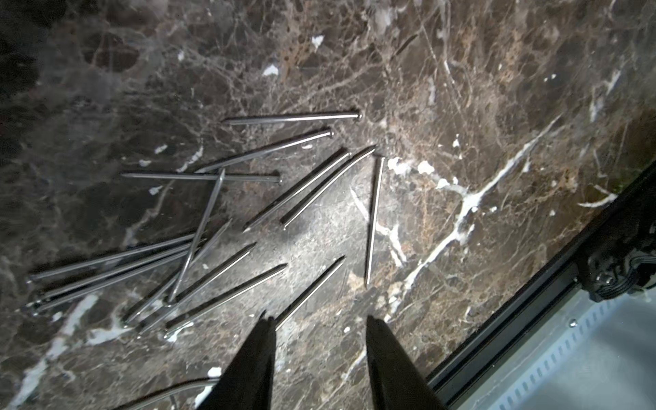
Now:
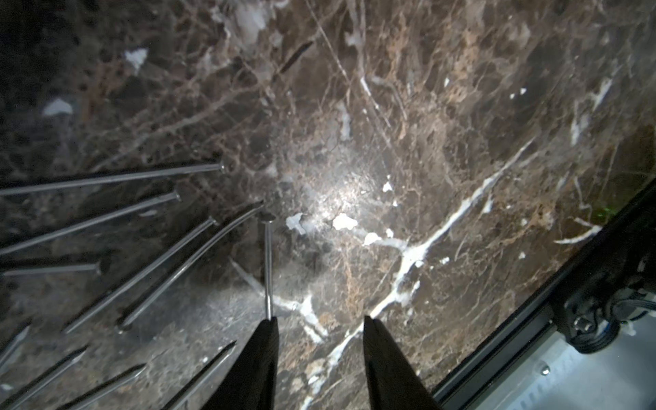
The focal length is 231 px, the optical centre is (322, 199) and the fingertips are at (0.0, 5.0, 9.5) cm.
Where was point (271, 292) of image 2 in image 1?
[375, 218]
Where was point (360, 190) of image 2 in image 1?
[438, 143]
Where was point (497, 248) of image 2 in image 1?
[533, 204]
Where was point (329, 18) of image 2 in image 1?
[428, 20]
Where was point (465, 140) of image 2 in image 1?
[511, 111]
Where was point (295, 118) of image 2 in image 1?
[401, 87]
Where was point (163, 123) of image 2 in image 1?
[325, 85]
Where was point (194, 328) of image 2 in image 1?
[321, 240]
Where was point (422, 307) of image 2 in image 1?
[474, 248]
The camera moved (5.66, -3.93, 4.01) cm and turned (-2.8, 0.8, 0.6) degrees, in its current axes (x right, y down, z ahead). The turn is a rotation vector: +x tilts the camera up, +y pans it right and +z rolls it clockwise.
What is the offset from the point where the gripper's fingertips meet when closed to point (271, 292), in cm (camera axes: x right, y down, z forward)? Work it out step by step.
Same point in image 1: (375, 218)
Lens distortion: small
With the camera's turn undone = (375, 218) rotated by (2.8, -0.8, -0.6) degrees = (372, 206)
Shift in x = 372 - 271 = 101 px
Pixels from centre = 372 - 322 = 50 px
Depth = (focal length * move right - pixels from centre * move ahead) / shift = (231 * 5.66 - 50 * 4.01) / 101 = (1307.46 - 200.5) / 101 = 1106.96 / 101 = 11.0 cm
Right of the camera: about -2.4 cm
Down from the camera: about 4.2 cm
From the fingertips = (right, down, depth) - fingertips = (-2.4, 4.2, 11.0) - (0.0, 5.0, 9.5) = (-2.4, -0.8, 1.5) cm
Would the fingertips close on that exact spot? no
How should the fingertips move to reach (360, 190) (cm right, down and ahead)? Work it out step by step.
Same point in image 1: (438, 143)
Lens distortion: small
With the camera's turn undone = (438, 143) rotated by (2.8, -0.8, -0.6) degrees = (435, 130)
Shift in x = 435 - 360 = 75 px
Pixels from centre = 435 - 322 = 113 px
Depth = (focal length * move right - pixels from centre * move ahead) / shift = (231 * 5.66 - 113 * 4.01) / 75 = (1307.46 - 453.13) / 75 = 854.33 / 75 = 11.4 cm
Right of the camera = (x - centre x) * depth / focal length = (360 - 322) * 11.4 / 231 = 1.9 cm
Down from the camera = (y - centre y) * depth / focal length = (190 - 199) * 11.4 / 231 = -0.4 cm
From the fingertips = (right, down, depth) - fingertips = (1.9, -0.4, 11.4) - (0.0, 5.0, 9.5) = (1.9, -5.4, 1.9) cm
Would the fingertips close on that exact spot? no
